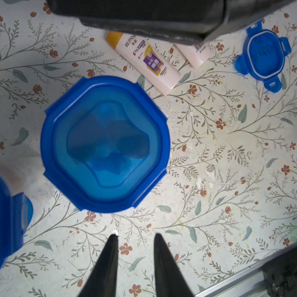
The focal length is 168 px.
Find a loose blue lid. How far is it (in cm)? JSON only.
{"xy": [262, 57], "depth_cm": 30.7}
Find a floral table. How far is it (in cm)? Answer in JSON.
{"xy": [231, 152], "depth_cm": 29.7}
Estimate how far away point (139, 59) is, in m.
0.239
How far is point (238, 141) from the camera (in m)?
0.300
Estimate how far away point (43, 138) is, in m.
0.101
